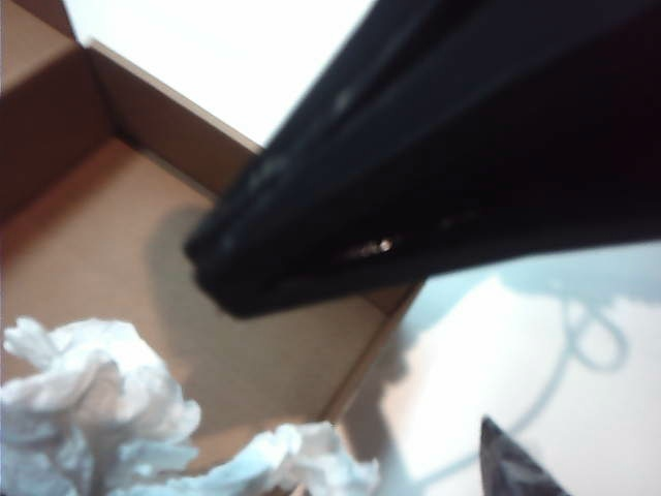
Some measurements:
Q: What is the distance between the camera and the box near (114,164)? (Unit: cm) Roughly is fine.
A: Depth: 25 centimetres.
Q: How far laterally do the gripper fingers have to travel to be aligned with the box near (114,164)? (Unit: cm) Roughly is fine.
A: 11 centimetres left to line up with the box near (114,164).
